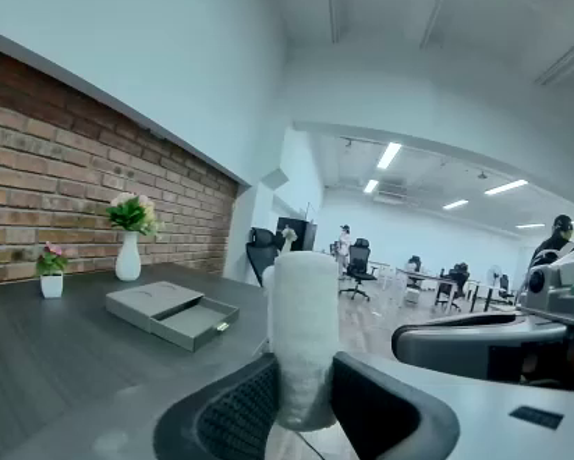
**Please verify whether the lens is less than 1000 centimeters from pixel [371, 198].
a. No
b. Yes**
b

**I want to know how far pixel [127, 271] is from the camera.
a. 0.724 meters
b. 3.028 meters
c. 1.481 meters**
a

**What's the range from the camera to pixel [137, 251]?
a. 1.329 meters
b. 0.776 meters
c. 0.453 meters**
b

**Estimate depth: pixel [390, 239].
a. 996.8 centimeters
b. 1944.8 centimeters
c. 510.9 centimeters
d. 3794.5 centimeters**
c

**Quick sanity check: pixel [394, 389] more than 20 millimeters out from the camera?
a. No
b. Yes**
b

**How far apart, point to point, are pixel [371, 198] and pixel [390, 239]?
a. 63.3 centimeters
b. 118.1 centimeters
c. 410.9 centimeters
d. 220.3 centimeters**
b

